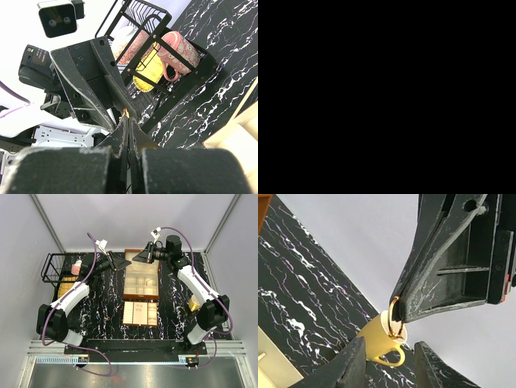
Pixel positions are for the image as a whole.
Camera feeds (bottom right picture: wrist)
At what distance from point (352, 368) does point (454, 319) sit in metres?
0.761

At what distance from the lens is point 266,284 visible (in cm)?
56.5

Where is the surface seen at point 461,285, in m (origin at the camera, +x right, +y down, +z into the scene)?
(0.051, -0.004, 0.198)

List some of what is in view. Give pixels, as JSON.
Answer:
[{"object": "small gold ring", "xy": [395, 321]}]

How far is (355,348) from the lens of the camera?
0.399 ft

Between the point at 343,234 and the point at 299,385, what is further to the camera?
the point at 343,234

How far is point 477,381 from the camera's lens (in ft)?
2.920

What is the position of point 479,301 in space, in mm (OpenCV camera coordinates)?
(62, 7, 195)

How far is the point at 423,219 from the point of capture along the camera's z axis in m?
0.185

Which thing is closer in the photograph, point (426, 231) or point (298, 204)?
point (426, 231)

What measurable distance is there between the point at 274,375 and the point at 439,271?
14.43 inches

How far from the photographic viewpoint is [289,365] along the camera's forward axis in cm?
42.5

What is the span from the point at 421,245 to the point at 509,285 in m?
0.077

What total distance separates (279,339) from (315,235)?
36.9 cm

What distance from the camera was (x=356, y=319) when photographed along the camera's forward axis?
0.714 metres

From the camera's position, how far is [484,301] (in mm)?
197

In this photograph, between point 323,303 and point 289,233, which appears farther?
point 289,233

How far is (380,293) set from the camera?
86.0 cm
